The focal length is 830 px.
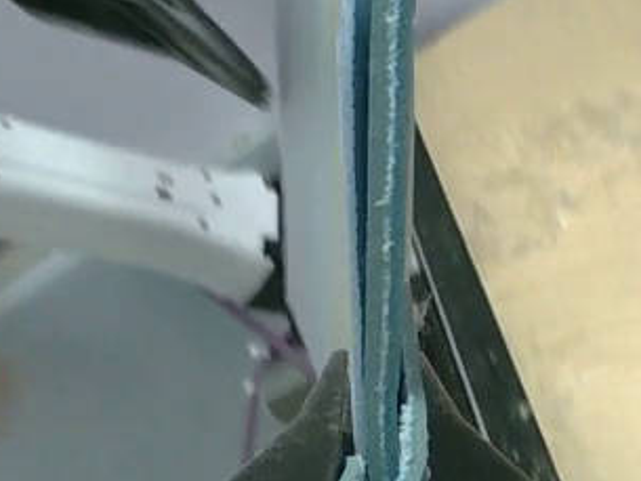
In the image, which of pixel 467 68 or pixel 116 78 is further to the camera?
pixel 116 78

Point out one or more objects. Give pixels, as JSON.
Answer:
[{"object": "card holder", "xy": [375, 370]}]

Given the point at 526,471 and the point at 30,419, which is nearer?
the point at 526,471

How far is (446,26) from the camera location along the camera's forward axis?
747 mm

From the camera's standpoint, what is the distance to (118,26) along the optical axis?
0.215 m

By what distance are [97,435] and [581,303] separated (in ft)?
1.411

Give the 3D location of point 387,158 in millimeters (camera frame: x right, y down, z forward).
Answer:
(6, -7, 73)

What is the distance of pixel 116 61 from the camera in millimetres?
737

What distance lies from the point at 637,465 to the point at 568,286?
0.128 meters

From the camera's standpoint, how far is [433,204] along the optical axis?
0.638m

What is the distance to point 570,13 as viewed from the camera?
0.651m

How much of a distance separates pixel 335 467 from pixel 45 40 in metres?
0.687

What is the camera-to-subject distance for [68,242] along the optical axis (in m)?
0.454

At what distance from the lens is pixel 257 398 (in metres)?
0.630

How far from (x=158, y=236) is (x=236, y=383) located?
0.229 meters

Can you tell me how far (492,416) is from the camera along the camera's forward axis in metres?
0.525

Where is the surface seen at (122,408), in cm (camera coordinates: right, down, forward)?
(-16.9, 14.5, 71.9)

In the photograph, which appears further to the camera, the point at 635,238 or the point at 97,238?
the point at 635,238
